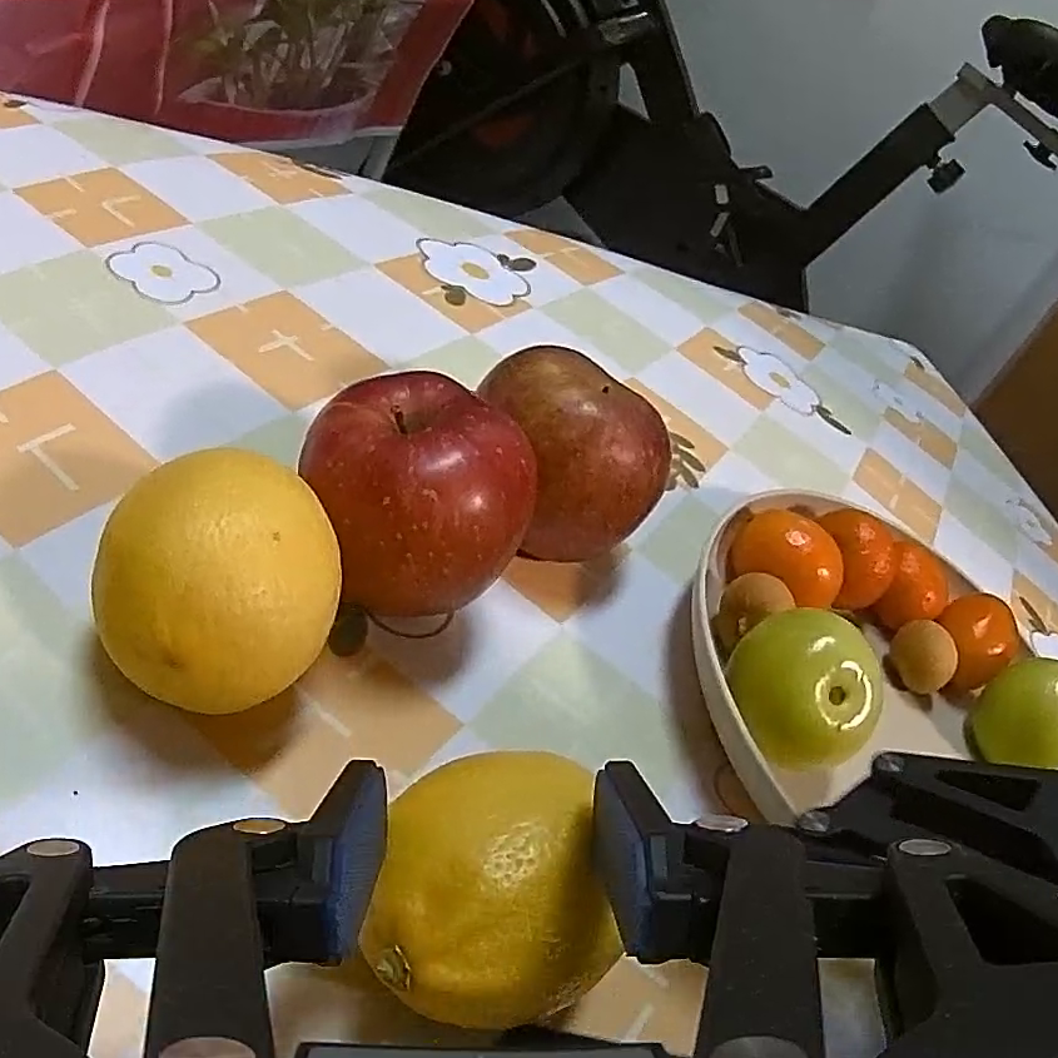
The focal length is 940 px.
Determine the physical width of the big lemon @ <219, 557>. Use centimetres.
5.3
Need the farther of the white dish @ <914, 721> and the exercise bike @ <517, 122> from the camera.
exercise bike
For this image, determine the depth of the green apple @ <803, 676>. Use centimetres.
24.8
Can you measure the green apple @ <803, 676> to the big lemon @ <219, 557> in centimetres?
15.9
